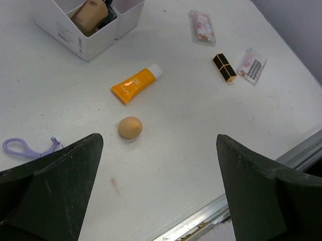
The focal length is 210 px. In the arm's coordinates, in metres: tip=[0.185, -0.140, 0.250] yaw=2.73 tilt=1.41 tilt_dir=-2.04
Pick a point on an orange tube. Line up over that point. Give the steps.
Orange tube: pixel (136, 84)
Spot straight below the gripper: (115, 191)
Offset right in the picture ≈ 0.013 m
Offset up in the picture ≈ 0.204 m
Picture right, in the arm's axes = (cos(yaw), sin(yaw)) = (cos(2.73), sin(2.73)) = (-0.916, 0.400)
Picture up, in the arm's axes = (-sin(yaw), cos(yaw)) = (-0.400, -0.916)
Move = offset right · picture right + offset up · picture up = 0.013 · (-0.916, 0.400) + 0.204 · (-0.400, -0.916) = (-0.094, -0.182) m
New position = tip + move = (0.185, -0.140) + (-0.094, -0.182) = (0.091, -0.322) m
Length of the move = √((-0.094)² + (-0.182)²) = 0.205 m
Lined up to begin with (within 0.02 m)? 0.205 ≥ 0.02, so no
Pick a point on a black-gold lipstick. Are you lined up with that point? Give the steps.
Black-gold lipstick: pixel (224, 68)
Spot straight below the gripper: (115, 191)
Offset right in the picture ≈ 0.229 m
Offset up in the picture ≈ 0.304 m
Picture right, in the arm's axes = (cos(yaw), sin(yaw)) = (cos(2.73), sin(2.73)) = (-0.916, 0.400)
Picture up, in the arm's axes = (-sin(yaw), cos(yaw)) = (-0.400, -0.916)
Move = offset right · picture right + offset up · picture up = 0.229 · (-0.916, 0.400) + 0.304 · (-0.400, -0.916) = (-0.331, -0.187) m
New position = tip + move = (0.185, -0.140) + (-0.331, -0.187) = (-0.146, -0.327) m
Length of the move = √((-0.331)² + (-0.187)²) = 0.380 m
Lined up (within 0.02 m)? 0.380 ≥ 0.02, so no
